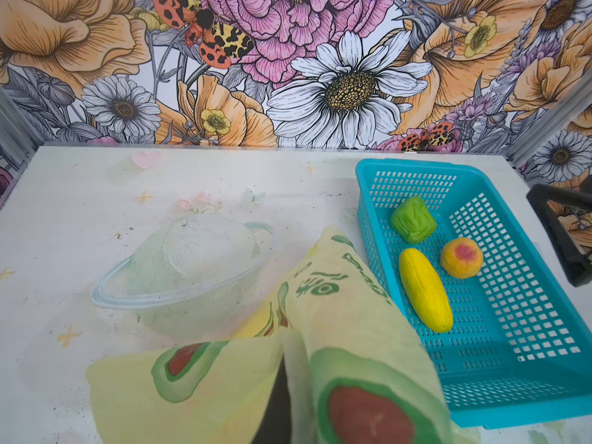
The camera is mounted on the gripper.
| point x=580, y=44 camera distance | 495 mm. |
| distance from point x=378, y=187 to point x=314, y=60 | 251 mm. |
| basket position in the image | x=531, y=403 |
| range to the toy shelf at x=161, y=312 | Not in this picture. |
